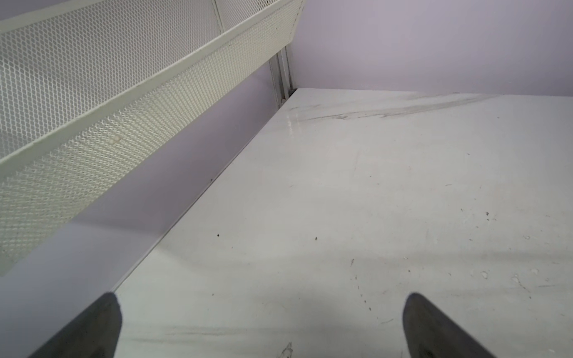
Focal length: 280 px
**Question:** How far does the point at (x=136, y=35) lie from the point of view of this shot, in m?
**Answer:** About 0.263m.

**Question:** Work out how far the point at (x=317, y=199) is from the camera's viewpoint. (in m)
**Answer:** Depth: 0.323m.

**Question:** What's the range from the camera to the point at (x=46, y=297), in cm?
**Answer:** It's 26.5cm away.

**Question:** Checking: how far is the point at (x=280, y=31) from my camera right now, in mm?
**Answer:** About 283mm.

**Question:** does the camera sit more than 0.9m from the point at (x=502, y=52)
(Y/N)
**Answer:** N

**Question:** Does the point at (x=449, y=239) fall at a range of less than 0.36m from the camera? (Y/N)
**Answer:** Y

